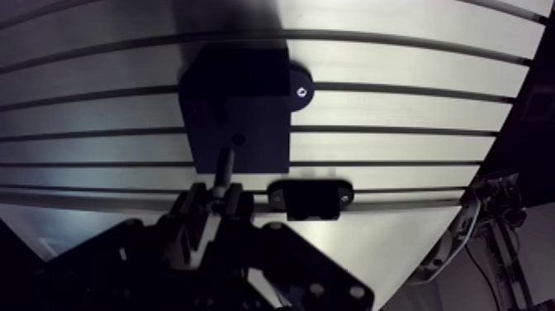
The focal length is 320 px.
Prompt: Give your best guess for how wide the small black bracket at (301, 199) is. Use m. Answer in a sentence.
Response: Edge to edge, the small black bracket at (301, 199) spans 0.043m.

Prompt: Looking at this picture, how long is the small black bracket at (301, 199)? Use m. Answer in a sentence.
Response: The actual length of the small black bracket at (301, 199) is close to 0.102m.

